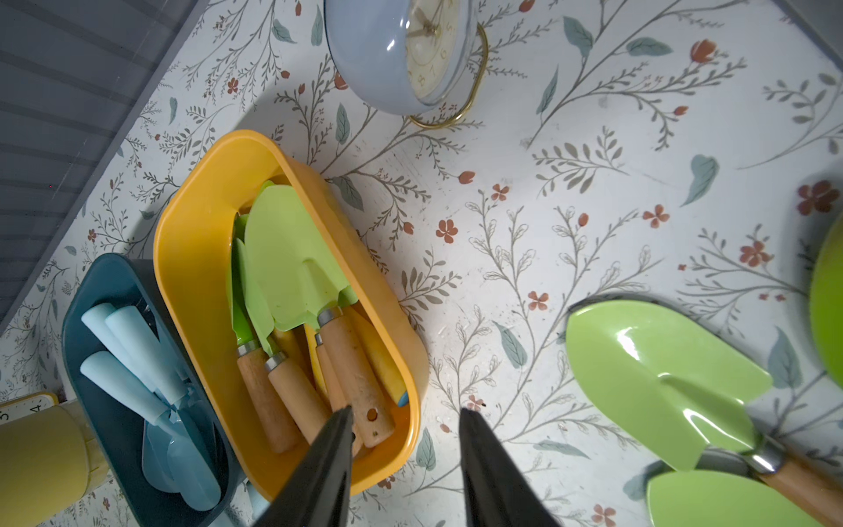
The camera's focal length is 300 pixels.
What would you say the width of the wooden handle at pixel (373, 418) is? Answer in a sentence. It measures about 2.2 centimetres.
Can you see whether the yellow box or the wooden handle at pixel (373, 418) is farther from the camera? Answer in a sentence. I'd go with the yellow box.
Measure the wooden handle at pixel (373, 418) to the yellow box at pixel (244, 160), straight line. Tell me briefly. Estimated: 20.5 centimetres.
